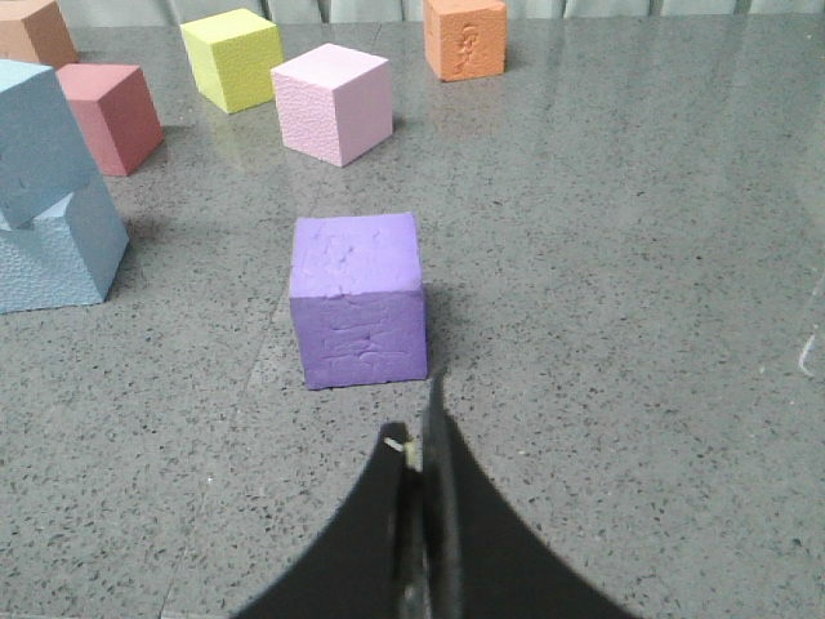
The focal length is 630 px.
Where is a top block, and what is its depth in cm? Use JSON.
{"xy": [465, 31], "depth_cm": 54.4}
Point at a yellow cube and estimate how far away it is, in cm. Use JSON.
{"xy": [233, 48], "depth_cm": 51.5}
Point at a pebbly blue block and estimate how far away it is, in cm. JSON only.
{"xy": [47, 161], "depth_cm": 32.5}
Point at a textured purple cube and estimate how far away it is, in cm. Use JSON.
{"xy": [356, 286], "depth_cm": 27.2}
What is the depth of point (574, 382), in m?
0.302
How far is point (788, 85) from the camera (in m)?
0.530
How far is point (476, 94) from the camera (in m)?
0.549
